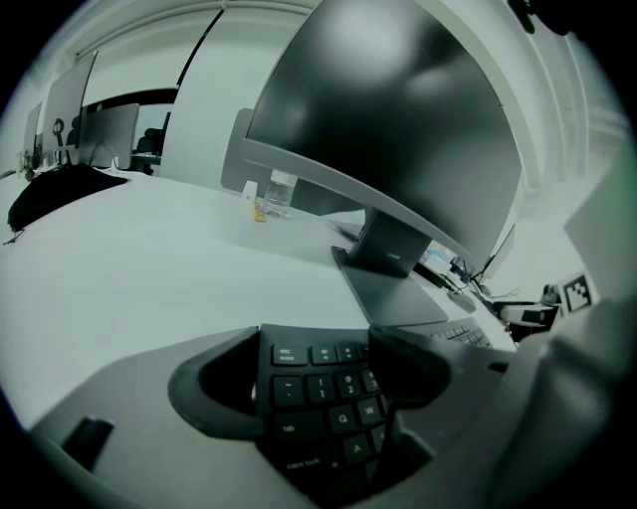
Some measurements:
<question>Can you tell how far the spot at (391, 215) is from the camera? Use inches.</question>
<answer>approximately 5.8 inches</answer>
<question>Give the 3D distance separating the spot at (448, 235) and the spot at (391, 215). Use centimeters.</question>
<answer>approximately 12.4 centimeters</answer>
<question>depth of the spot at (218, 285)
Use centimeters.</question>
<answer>approximately 13.5 centimeters</answer>
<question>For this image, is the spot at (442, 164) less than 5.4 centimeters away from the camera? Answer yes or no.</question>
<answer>no</answer>
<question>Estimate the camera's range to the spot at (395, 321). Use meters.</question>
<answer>approximately 0.167 meters</answer>
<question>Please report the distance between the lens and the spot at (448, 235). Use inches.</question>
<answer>approximately 7.2 inches</answer>
